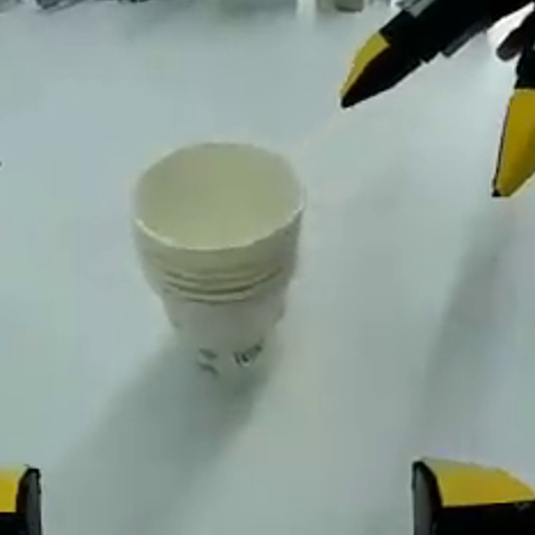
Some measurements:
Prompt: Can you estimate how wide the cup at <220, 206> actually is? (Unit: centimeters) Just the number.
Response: 6.4

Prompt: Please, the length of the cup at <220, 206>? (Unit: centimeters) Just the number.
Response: 11.9

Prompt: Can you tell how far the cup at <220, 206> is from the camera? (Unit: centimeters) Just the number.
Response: 22.0

